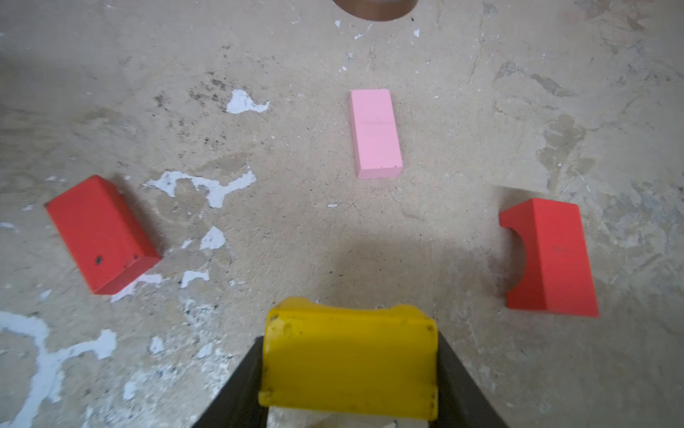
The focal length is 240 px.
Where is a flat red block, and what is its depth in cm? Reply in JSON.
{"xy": [99, 233], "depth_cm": 13.3}
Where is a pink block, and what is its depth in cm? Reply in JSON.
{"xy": [376, 133], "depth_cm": 16.6}
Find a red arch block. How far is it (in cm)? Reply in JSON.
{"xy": [551, 259], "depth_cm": 13.3}
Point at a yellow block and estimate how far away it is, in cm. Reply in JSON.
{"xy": [348, 367], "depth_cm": 7.0}
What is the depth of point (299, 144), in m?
0.18
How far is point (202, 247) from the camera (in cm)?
15.0
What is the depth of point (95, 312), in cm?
13.6
